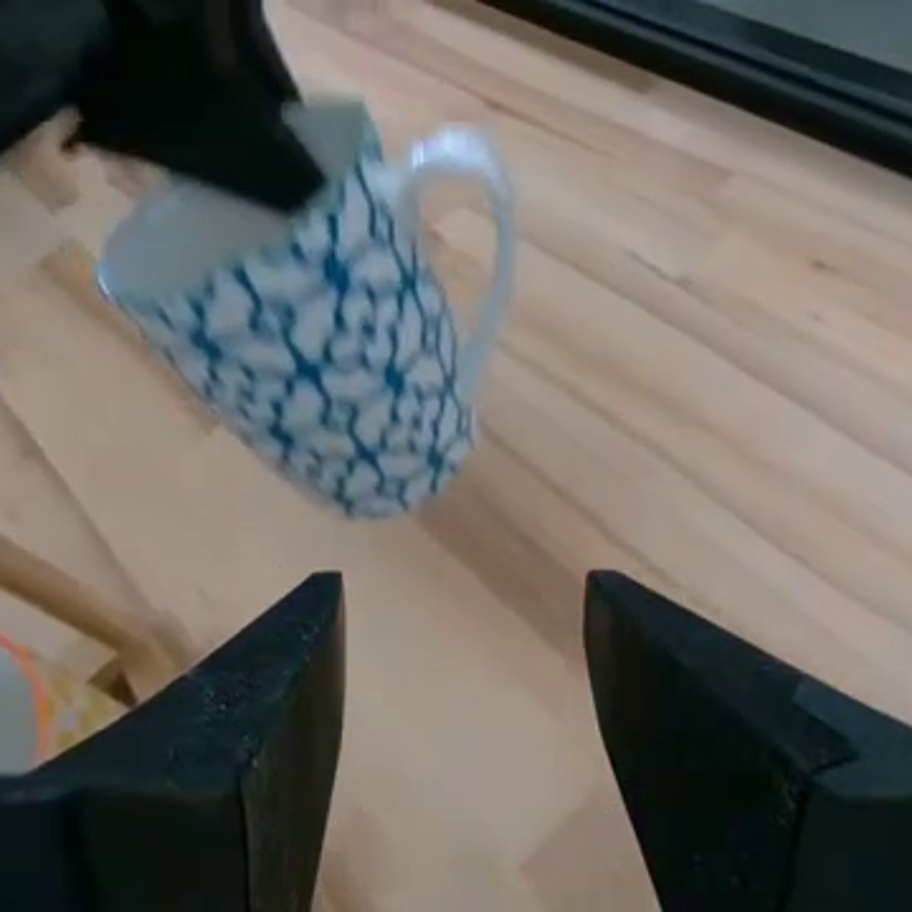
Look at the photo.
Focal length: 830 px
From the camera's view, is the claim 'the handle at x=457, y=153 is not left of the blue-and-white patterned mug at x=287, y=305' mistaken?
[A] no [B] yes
A
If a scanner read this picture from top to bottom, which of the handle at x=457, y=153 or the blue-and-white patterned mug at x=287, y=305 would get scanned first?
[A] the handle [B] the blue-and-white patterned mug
A
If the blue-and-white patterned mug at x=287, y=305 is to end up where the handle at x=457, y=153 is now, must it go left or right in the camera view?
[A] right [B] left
A
